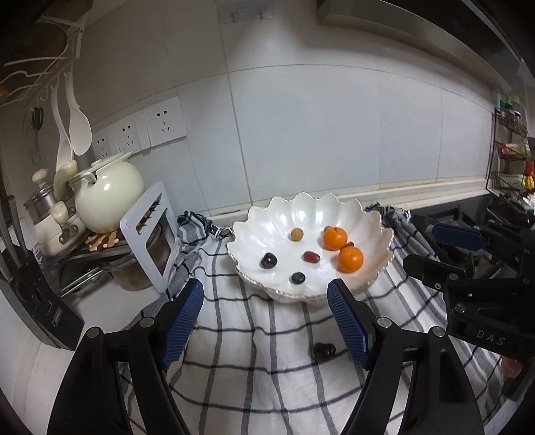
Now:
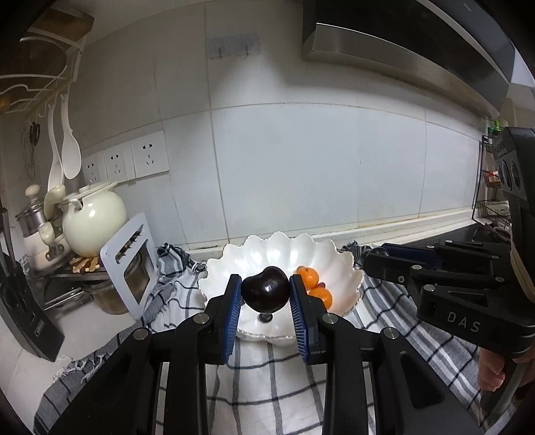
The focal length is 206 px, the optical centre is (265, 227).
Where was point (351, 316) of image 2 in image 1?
[382, 276]
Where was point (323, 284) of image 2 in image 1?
[352, 244]
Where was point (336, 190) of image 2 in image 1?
[358, 151]
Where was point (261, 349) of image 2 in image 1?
[296, 311]
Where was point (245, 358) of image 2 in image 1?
[281, 322]
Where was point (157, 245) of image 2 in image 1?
[177, 213]
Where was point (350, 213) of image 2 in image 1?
[372, 175]
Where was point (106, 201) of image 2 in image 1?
[121, 172]
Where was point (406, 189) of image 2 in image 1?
[424, 153]
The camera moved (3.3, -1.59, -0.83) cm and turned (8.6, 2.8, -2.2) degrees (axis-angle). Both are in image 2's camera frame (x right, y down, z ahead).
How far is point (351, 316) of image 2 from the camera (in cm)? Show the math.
Match in image 1: (382, 276)
Lens distortion: too large to triangulate
Depth by eye ≈ 30.5 cm
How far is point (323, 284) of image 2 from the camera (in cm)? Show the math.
Match in image 1: (352, 244)
Lens distortion: too large to triangulate
Depth by eye ≈ 37.2 cm
